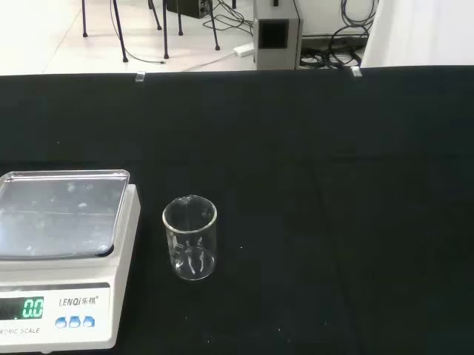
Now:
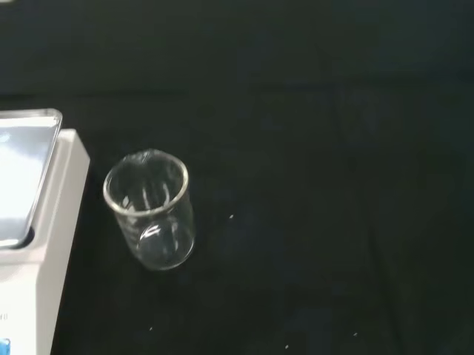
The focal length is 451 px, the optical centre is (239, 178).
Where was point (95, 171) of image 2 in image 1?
[144, 215]
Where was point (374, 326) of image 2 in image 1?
[338, 319]
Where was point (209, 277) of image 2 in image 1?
[225, 286]
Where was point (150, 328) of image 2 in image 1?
[185, 317]
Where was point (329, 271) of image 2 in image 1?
[309, 284]
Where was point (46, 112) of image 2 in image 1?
[118, 171]
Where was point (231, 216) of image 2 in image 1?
[240, 247]
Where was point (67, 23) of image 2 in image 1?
[119, 113]
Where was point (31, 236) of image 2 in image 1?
[112, 248]
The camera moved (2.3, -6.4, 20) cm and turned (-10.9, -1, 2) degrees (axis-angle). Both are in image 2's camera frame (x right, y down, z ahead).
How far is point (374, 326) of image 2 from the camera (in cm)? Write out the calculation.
Match in image 1: (338, 319)
Lens distortion: small
Without the rotation = (338, 319) rotated by (10.9, 1, -2) degrees = (346, 226)
Parallax in y = 226 - 326 = -100 px
Pixels from centre = 226 - 178 = 48 px
Depth = (focal length * move down - pixels from centre * move ahead) / parallax = (451 * (-6.4) - 48 * 20) / (-100) = (-2886.4 - 960) / (-100) = -3846.4 / (-100) = 38.5 cm
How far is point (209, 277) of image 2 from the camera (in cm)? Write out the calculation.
Match in image 1: (225, 286)
Lens distortion: small
Without the rotation = (225, 286) rotated by (10.9, 1, -2) degrees = (235, 198)
Parallax in y = 198 - 277 = -79 px
Pixels from centre = 198 - 178 = 20 px
Depth = (focal length * move down - pixels from centre * move ahead) / parallax = (451 * (-6.4) - 20 * 20) / (-79) = (-2886.4 - 400) / (-79) = -3286.4 / (-79) = 41.6 cm
